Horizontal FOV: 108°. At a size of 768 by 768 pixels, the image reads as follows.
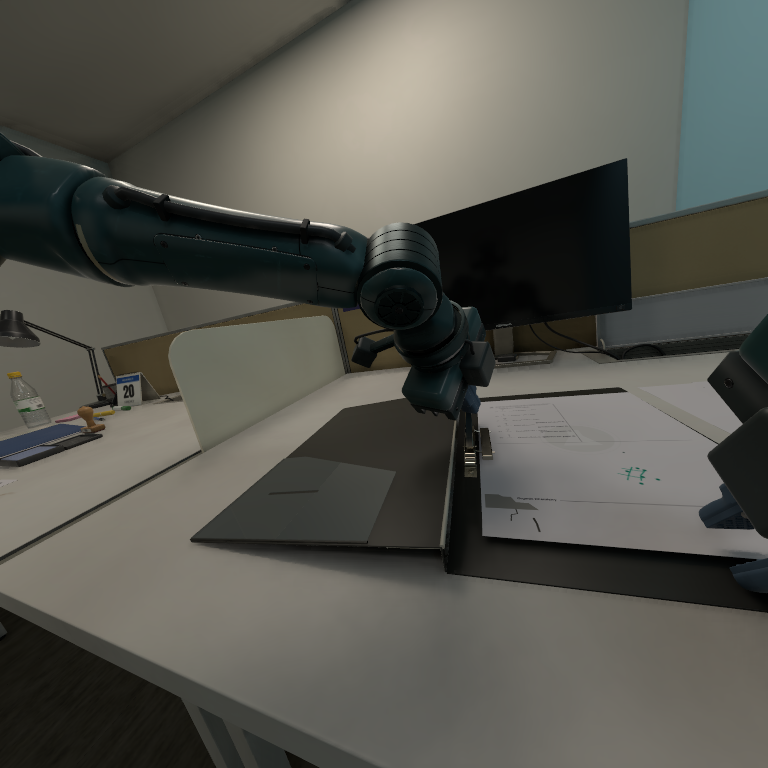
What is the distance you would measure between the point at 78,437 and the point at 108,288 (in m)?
2.357

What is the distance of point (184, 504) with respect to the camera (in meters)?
0.324

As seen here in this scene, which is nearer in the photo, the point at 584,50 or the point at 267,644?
the point at 267,644

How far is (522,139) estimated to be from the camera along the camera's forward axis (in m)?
1.440

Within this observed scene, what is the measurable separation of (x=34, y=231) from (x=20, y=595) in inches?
11.56

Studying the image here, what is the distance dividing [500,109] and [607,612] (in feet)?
6.809

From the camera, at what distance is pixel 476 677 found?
12.9 centimetres

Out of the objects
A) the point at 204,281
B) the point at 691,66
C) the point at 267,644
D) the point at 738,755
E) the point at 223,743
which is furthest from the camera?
the point at 691,66

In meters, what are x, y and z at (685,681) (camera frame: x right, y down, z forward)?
(0.127, 0.125, 0.116)

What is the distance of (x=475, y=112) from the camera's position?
57.93 inches

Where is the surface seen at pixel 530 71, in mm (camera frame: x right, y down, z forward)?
(722, -1541, 1358)

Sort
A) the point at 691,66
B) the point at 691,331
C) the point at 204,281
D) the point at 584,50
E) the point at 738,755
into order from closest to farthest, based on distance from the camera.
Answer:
the point at 738,755 → the point at 204,281 → the point at 691,331 → the point at 691,66 → the point at 584,50

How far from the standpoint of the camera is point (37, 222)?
15.9 cm

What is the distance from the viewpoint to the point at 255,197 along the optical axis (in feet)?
6.626

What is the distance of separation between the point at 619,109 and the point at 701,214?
1247 mm

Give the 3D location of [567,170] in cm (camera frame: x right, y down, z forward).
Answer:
(94.3, -109.8, 141.6)

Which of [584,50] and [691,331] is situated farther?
[584,50]

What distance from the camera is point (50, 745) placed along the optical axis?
71.5cm

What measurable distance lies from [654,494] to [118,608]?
1.348 ft

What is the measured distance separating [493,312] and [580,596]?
591 mm

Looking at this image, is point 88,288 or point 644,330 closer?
point 644,330

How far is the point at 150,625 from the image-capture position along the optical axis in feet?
0.604

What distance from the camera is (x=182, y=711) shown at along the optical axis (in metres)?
0.734
